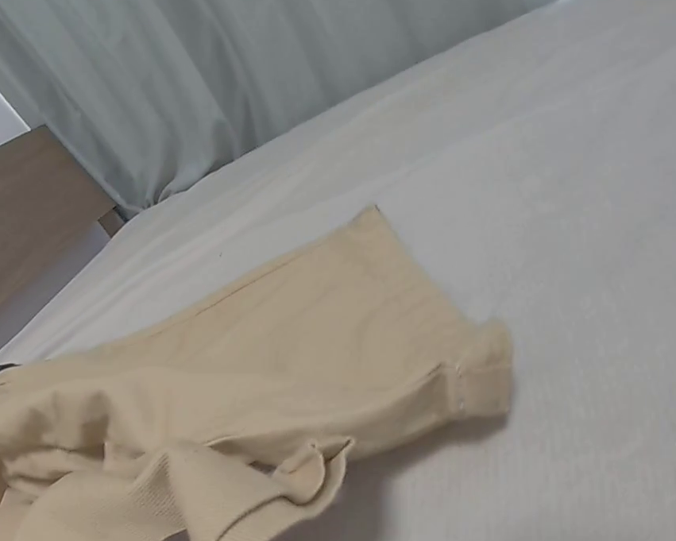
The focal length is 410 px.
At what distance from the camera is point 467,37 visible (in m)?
0.936

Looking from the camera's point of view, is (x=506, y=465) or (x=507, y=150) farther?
(x=507, y=150)

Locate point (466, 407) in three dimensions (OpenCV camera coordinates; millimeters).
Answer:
(42, 41, 129)

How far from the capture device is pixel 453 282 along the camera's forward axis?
8.76 inches

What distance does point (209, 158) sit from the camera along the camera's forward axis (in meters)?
1.163

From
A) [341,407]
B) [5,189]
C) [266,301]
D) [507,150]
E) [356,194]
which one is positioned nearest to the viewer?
[341,407]

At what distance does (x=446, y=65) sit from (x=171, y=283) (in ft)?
2.095

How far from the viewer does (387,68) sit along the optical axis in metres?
1.005

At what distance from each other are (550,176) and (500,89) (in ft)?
0.844

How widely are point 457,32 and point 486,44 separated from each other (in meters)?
0.229

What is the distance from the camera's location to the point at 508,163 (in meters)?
0.307

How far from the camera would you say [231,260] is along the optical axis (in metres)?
0.426

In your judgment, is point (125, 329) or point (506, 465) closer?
point (506, 465)

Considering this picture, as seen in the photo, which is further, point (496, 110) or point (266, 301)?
point (496, 110)

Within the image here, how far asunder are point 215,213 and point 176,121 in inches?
24.86

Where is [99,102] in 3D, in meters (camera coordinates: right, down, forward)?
(-0.702, -0.554, 1.102)

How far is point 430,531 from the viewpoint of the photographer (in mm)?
118

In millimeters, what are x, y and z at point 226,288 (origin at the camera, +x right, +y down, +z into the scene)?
(-96, 15, 354)

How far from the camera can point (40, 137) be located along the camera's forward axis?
1100mm

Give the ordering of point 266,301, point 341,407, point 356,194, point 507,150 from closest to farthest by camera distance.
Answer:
point 341,407
point 266,301
point 507,150
point 356,194

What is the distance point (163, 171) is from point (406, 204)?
1094mm

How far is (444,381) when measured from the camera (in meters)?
0.128

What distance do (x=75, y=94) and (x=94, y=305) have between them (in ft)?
2.989
